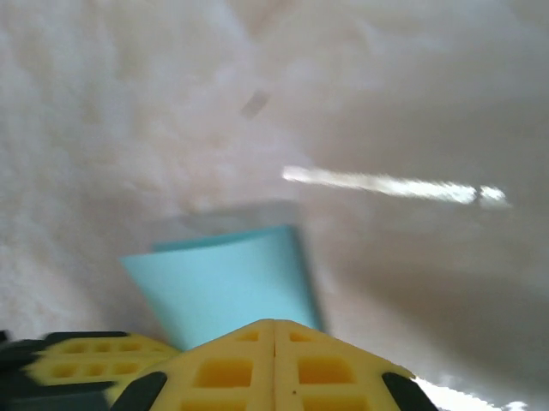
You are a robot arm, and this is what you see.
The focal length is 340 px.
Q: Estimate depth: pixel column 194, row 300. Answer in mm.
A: 152 mm
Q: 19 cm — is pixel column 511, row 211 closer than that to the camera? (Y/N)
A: Y
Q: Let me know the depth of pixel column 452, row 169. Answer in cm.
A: 8.5 cm
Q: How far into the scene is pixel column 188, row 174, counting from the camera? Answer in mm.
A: 145 mm
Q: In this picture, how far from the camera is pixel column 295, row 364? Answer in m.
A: 0.067 m
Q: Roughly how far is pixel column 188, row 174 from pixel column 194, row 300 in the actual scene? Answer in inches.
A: 2.2 in
